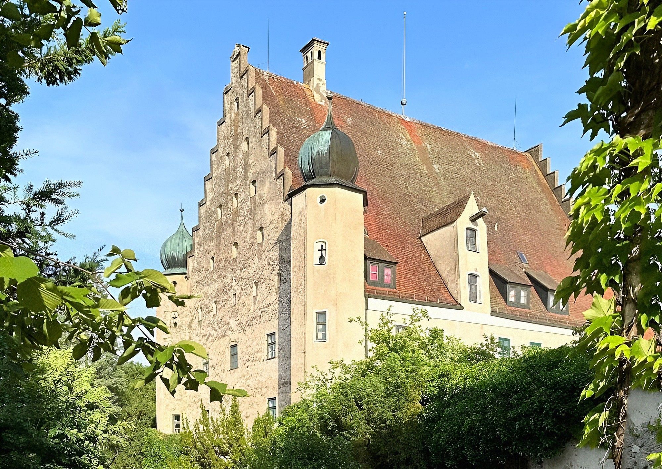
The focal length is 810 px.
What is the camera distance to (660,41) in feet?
14.6

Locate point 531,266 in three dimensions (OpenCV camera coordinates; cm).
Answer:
(795, 127, 3228)

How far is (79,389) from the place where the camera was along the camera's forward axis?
21.5 meters

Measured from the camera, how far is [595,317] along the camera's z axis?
4512mm

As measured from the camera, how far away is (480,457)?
56.2 feet

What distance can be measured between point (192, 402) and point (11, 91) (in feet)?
75.0

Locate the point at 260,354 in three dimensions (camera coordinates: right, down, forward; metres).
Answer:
(-2.42, 4.14, 28.12)

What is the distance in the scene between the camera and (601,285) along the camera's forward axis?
4.54 m

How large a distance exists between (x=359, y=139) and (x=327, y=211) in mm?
7944

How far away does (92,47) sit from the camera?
4297 millimetres

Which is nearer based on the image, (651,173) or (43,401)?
(651,173)

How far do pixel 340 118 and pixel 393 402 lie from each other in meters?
16.2

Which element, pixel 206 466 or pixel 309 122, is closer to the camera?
pixel 206 466

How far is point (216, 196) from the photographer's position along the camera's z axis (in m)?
33.0

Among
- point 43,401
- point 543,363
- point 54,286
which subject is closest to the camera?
point 54,286

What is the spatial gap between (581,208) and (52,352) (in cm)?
2052

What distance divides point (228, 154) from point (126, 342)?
2865 centimetres

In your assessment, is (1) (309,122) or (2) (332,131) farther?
(1) (309,122)

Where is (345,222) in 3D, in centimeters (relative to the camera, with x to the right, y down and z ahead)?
(44, -39, 2556)

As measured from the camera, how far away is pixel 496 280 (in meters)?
30.4

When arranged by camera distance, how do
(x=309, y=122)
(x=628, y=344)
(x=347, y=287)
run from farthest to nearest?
(x=309, y=122) → (x=347, y=287) → (x=628, y=344)

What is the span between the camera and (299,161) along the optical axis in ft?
87.6

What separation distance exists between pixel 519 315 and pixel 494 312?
1284 mm
